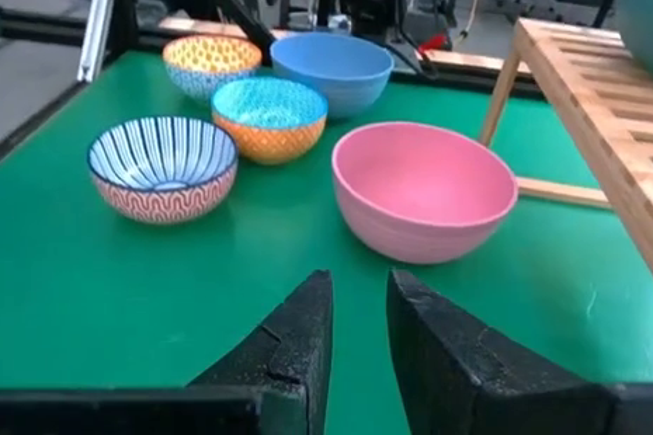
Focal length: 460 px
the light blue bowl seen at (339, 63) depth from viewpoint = 24.2 inches
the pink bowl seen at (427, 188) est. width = 5.5 inches
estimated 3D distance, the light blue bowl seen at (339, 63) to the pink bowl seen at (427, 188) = 10.6 inches
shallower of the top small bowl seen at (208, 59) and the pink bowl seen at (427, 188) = the pink bowl
